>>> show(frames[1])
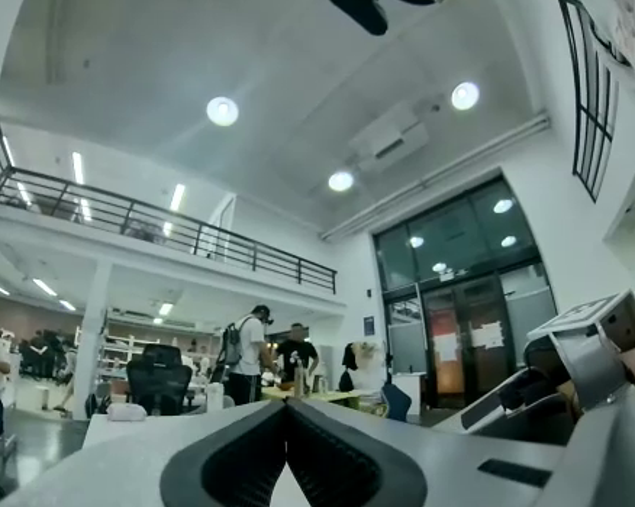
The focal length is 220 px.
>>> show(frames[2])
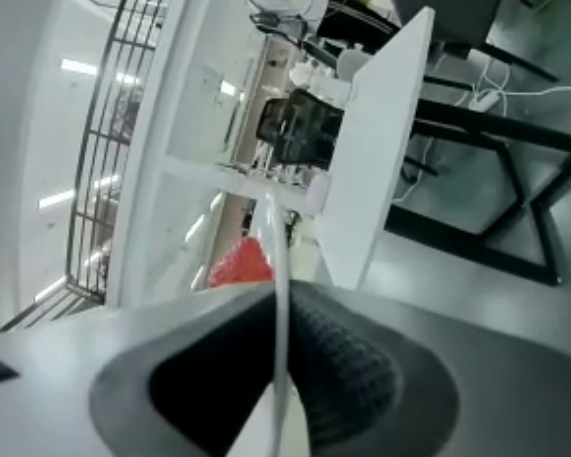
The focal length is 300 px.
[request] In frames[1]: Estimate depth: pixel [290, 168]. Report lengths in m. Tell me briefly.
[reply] Approximately 5.57 meters.
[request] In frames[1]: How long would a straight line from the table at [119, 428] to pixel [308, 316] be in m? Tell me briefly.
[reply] approx 5.81 meters
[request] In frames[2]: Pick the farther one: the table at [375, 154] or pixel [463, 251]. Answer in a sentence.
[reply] I'd go with pixel [463, 251].
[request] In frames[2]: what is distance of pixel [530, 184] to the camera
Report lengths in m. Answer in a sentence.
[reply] That's 1.02 meters.
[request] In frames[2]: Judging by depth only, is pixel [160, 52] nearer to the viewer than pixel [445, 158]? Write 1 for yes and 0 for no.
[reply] 0
